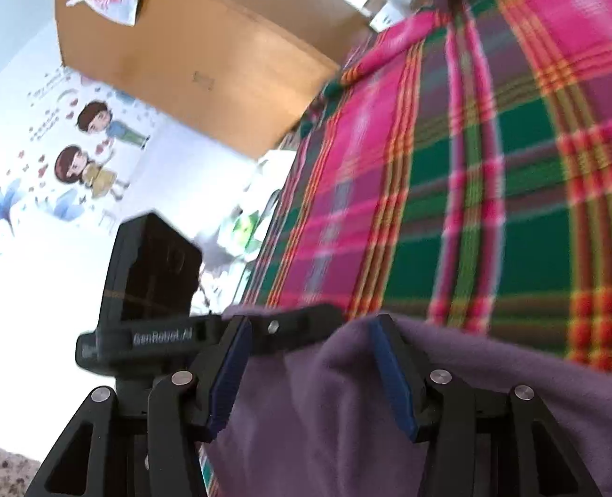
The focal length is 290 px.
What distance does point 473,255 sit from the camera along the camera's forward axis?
0.116 meters

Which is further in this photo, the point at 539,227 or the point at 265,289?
the point at 265,289

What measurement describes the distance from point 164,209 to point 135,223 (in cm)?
124.2

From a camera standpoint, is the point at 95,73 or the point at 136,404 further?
the point at 95,73

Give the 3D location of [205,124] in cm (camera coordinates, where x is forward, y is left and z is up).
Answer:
(129.7, 50.3, 61.5)

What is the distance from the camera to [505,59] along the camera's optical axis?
128 millimetres

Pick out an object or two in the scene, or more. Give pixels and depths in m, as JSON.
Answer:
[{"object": "cardboard box", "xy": [202, 49], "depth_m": 0.836}]

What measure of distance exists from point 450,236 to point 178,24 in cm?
112.4

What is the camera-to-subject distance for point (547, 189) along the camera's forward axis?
3.51 inches

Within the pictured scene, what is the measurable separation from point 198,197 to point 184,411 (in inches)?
55.73

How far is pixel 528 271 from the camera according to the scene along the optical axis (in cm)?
8.8

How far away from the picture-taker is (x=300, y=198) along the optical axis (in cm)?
34.0

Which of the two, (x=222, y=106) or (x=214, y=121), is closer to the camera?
(x=222, y=106)

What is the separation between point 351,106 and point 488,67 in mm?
207

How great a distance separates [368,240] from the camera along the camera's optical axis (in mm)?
192

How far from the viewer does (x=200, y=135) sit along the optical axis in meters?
1.392

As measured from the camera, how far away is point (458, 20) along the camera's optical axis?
190mm

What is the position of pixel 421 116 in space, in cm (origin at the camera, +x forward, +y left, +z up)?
(19.2, -8.8, 10.1)
